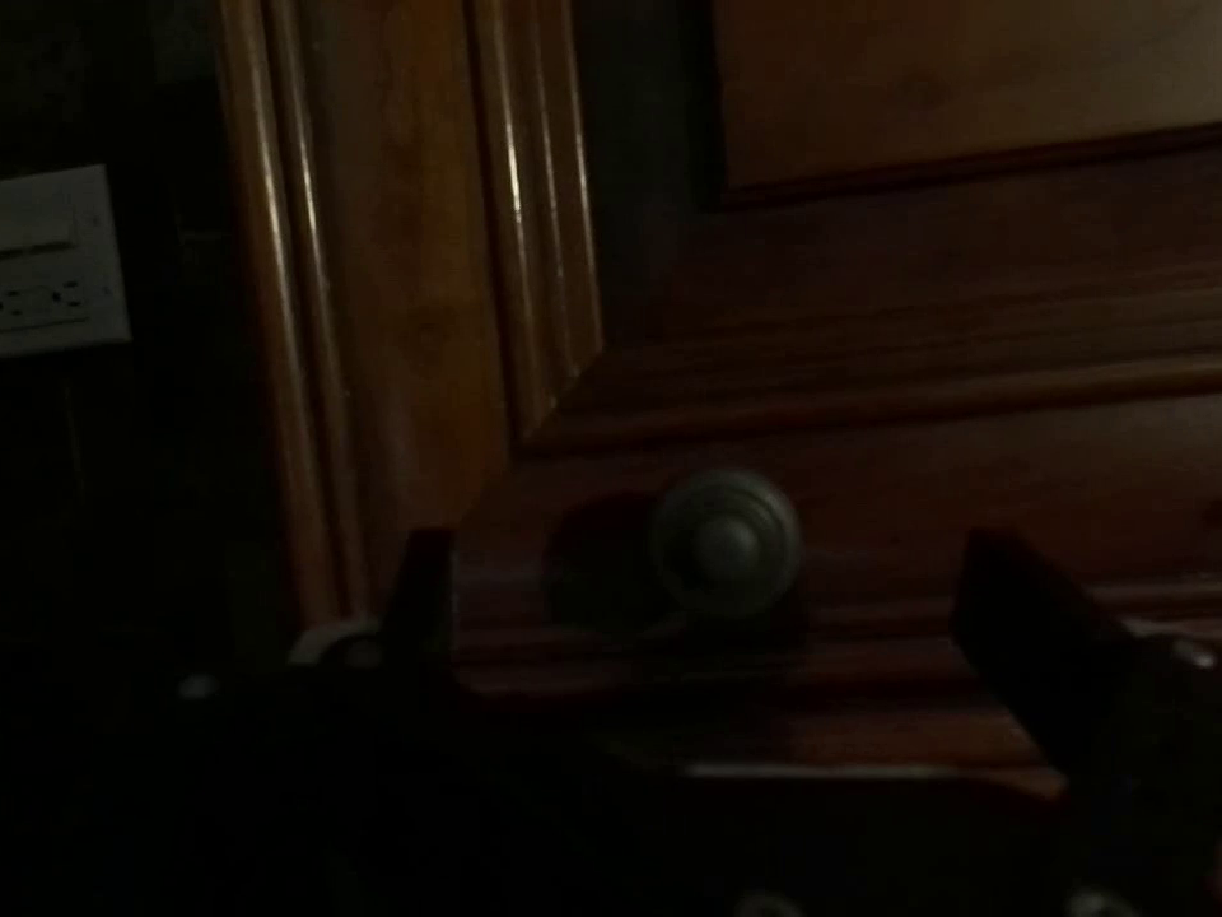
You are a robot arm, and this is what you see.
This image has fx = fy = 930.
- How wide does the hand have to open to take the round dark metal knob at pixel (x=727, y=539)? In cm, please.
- Close to 2.6 cm.
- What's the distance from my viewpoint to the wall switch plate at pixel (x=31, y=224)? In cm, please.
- Approximately 60.5 cm.
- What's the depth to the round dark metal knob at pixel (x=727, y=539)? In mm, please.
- 164 mm or so.
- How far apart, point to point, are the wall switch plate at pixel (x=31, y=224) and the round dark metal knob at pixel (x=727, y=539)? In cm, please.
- About 59.1 cm, straight-line.
